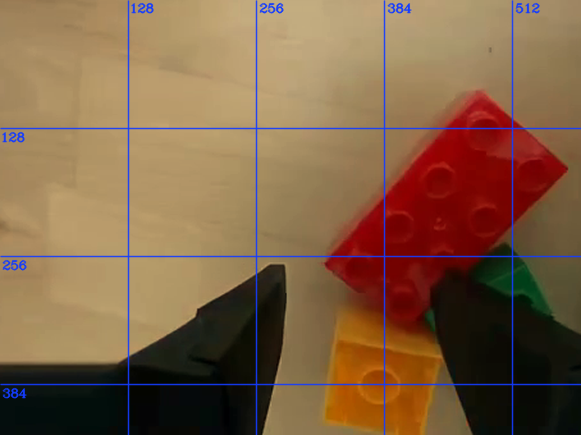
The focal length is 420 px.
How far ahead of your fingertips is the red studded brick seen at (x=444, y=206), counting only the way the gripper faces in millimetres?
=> 9 mm.
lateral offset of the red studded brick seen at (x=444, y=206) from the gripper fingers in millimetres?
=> 22 mm right.
